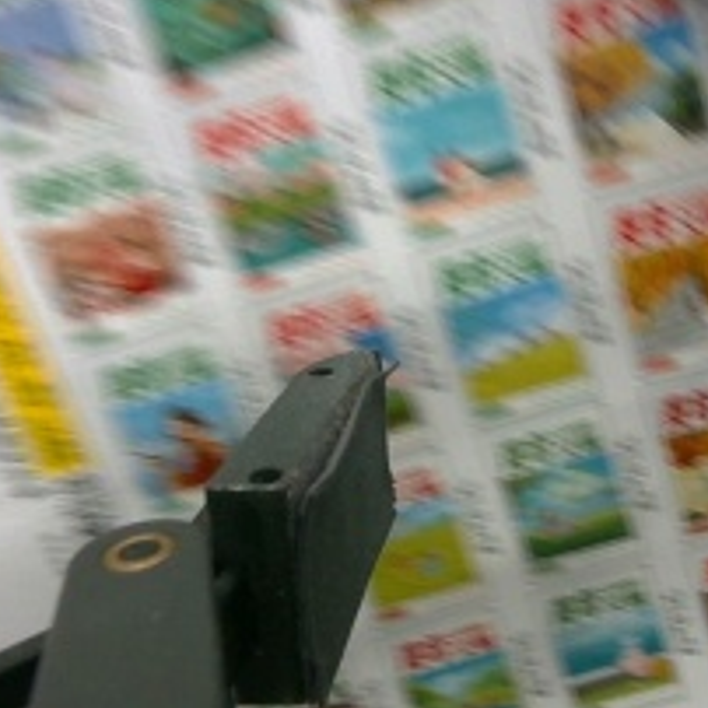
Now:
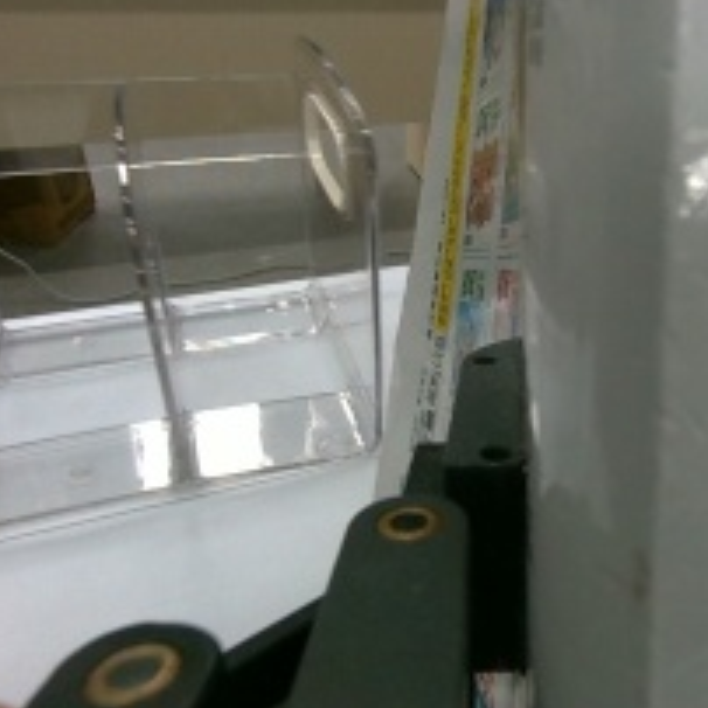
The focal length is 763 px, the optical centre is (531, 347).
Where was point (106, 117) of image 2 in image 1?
out of view
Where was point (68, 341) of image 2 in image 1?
out of view
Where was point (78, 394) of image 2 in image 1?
out of view
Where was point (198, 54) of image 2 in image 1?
out of view
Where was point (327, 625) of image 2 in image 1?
on the gripper
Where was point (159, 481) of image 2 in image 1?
out of view
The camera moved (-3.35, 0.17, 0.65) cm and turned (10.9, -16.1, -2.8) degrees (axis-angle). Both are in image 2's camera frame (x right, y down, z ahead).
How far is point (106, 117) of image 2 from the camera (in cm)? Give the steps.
Same point in image 1: out of view, so can't triangulate
Depth ~ 34.7 cm
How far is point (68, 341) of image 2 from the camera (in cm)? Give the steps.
Same point in image 1: out of view, so can't triangulate
Depth ~ 37.8 cm
